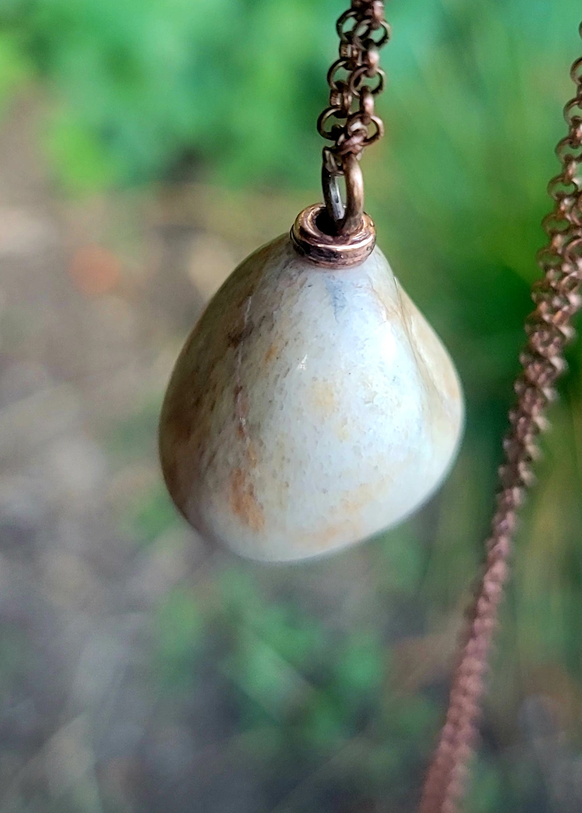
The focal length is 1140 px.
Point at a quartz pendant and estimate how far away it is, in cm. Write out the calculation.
Location: (308, 408)
Opposite edges: (225, 542), (391, 272)
Apparent size = √((391 - 225)² + (542 - 272)²) = 317 px
True size ≈ 2.2 cm
Distance from the camera = focal length · true size / apparent size = 1140 · 2.2 / 317 = 7.9 cm
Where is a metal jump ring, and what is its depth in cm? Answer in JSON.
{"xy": [353, 195], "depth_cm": 7.4}
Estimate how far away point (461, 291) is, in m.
0.114
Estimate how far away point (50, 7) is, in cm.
10.2
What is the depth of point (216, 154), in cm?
11.0
